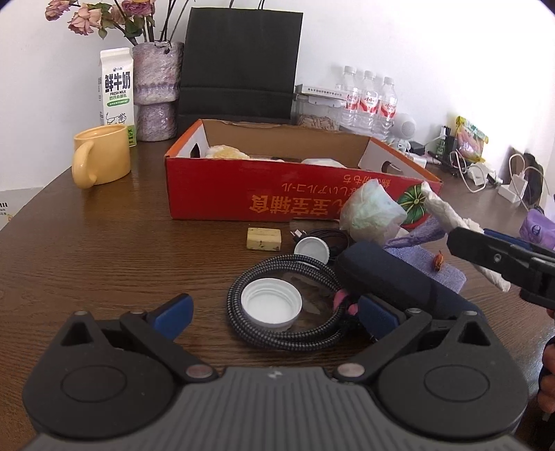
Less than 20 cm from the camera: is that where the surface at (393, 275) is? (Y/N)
Y
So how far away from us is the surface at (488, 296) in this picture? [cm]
around 21.2 cm
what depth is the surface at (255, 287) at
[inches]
around 7.0 in
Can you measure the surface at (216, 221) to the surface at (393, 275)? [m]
around 0.193 m
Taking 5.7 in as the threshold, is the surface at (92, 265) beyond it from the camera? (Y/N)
Y
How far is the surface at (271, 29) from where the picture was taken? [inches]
around 17.0 in
